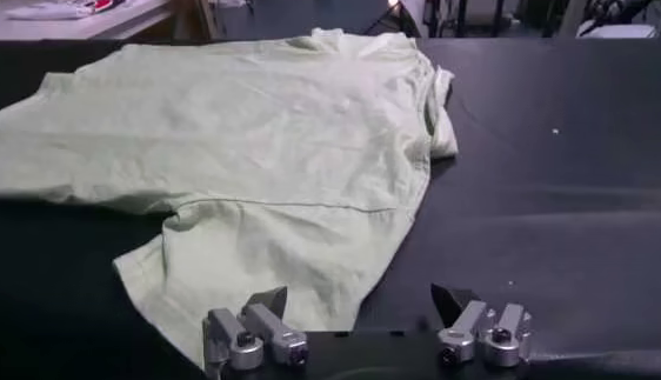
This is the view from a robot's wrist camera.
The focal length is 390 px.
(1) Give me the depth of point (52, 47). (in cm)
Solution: 74.3 centimetres
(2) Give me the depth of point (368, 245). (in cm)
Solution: 27.9 centimetres
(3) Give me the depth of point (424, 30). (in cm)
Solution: 299.8 centimetres
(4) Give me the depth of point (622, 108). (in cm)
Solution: 42.6 centimetres
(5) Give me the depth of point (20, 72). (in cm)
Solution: 64.4 centimetres
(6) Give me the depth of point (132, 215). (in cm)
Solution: 33.4 centimetres
